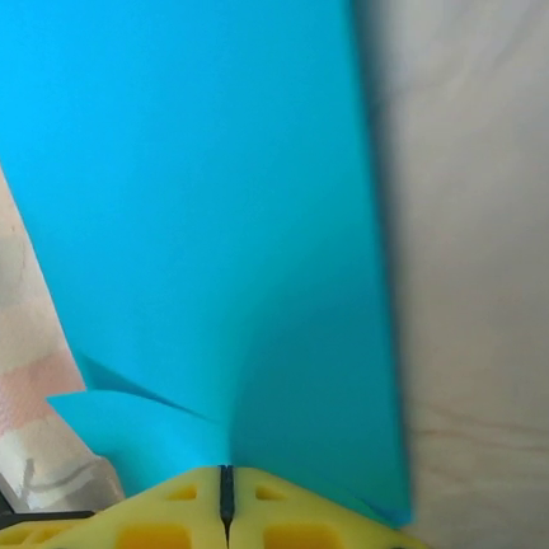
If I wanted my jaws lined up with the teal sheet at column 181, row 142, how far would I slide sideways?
Left: 7 mm
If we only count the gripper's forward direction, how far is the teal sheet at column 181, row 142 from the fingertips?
9 mm
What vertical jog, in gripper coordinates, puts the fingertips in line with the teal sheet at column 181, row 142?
Up: 62 mm
